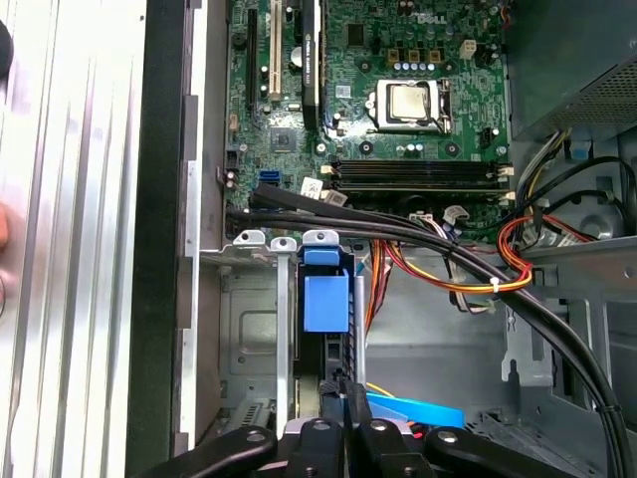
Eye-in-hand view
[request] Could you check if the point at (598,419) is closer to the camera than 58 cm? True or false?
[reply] true
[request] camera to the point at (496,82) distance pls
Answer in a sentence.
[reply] Looking through the camera, the point at (496,82) is about 35.0 cm away.
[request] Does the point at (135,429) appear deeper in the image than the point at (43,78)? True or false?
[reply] false
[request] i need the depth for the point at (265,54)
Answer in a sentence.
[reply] The point at (265,54) lies at roughly 34.2 cm from the camera.
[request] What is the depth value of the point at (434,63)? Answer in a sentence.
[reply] The depth at the point at (434,63) is 34.7 cm.
